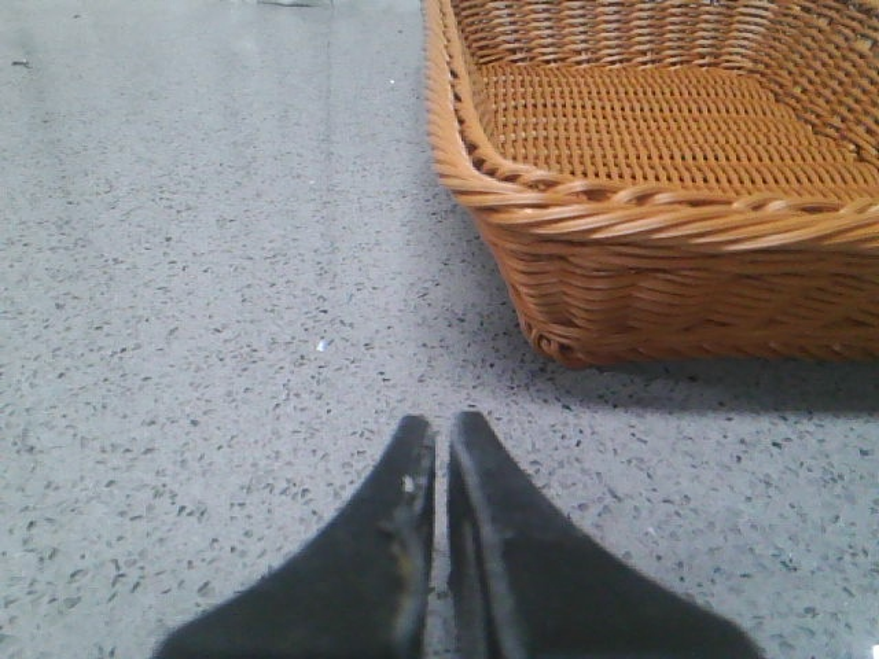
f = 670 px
**Question:** Along the gripper's forward direction, how far do the fingertips have left to the brown woven wicker basket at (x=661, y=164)?
**Answer:** 0.218 metres

**Question:** For the brown woven wicker basket, give the up-or-down offset from the gripper's boresight in the wrist image.
**Answer:** 0.021 metres up

**Question:** The brown woven wicker basket left of the gripper?
**Answer:** no

